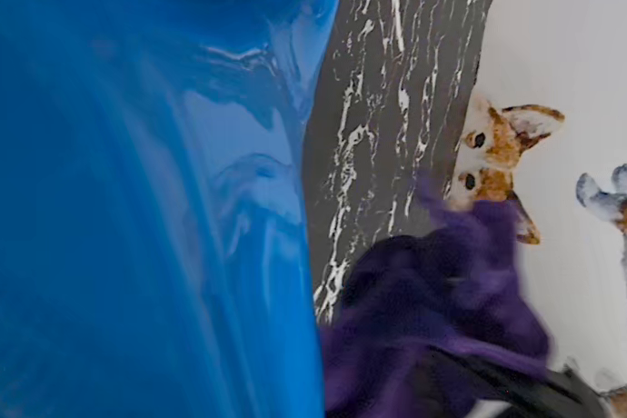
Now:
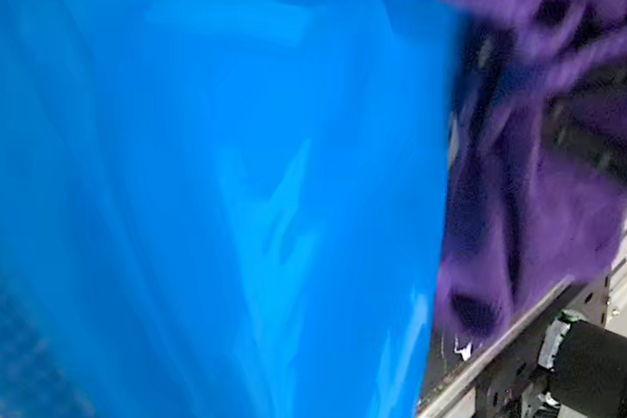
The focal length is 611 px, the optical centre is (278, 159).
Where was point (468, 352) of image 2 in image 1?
out of view
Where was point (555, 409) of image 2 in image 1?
out of view
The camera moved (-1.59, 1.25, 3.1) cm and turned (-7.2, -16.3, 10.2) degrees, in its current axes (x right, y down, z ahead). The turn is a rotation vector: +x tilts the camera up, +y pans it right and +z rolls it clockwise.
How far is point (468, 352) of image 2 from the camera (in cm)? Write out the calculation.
Match in image 1: out of view, so can't triangulate
Depth by eye ≈ 39.7 cm
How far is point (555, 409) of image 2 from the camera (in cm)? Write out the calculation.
Match in image 1: out of view, so can't triangulate
Depth by eye ≈ 49.7 cm
